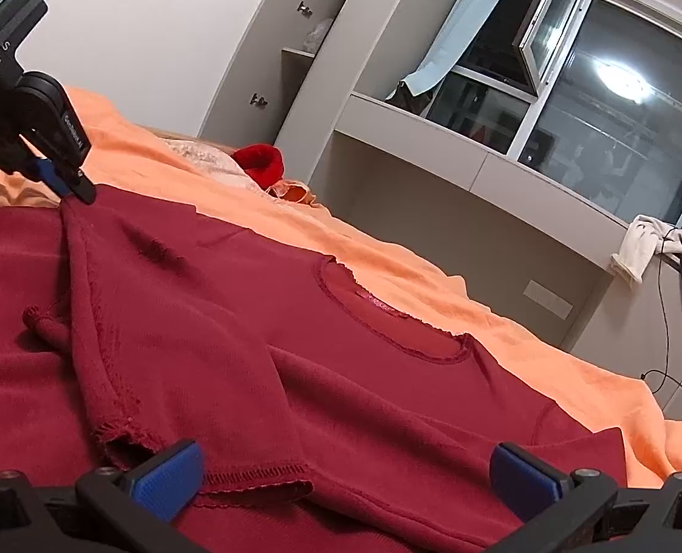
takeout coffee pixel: Not in the image
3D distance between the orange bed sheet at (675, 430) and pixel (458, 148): 152 centimeters
